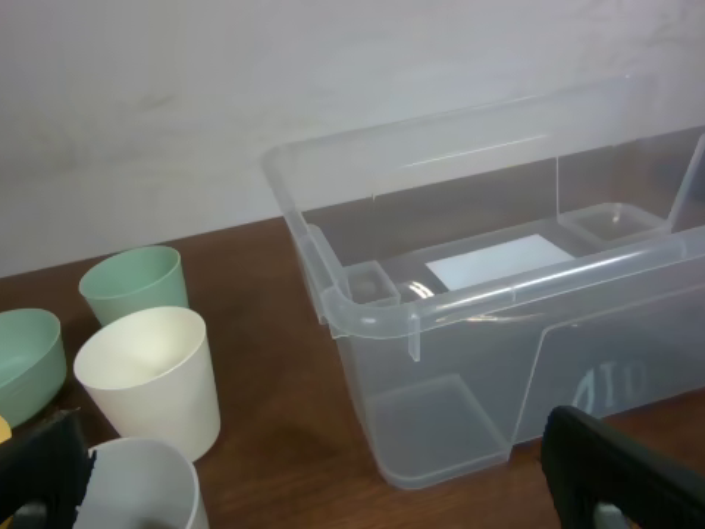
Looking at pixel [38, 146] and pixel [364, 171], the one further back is pixel [38, 146].
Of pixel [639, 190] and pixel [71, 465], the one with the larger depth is pixel [639, 190].
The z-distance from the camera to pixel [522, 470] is 278mm.
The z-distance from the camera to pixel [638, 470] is 72mm.
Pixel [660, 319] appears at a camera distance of 253mm.
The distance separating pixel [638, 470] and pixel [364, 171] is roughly 380mm.
